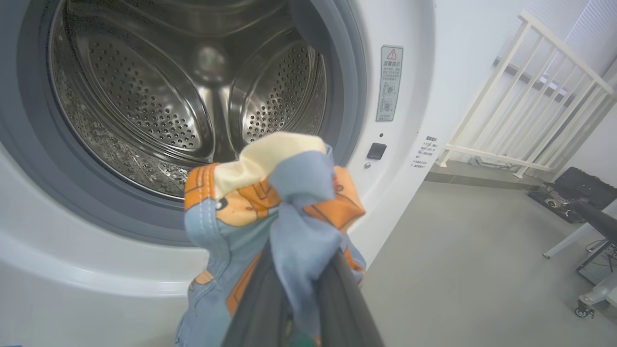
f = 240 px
- Looking at this photo, what's the depth of the drum at (x=183, y=97) (mm)? Reply in plain English.
- Around 478 mm.
- From the camera's point of view, how much farther is the surface at (x=542, y=200) than the surface at (x=413, y=220) (mm)? Reply in plain English.
- 488 mm behind.
- Depth difference? the surface at (x=543, y=99) vs. the surface at (x=380, y=233). Answer in mm. Reply in plain English.
- It's 954 mm deeper.
- What distance separates the drum at (x=183, y=97) from the surface at (x=542, y=200) (mm)? Reply in plain English.
- Around 2088 mm.
- Say whether the surface at (x=96, y=288) sits closer to the lens than the surface at (x=536, y=112) does.
- Yep.
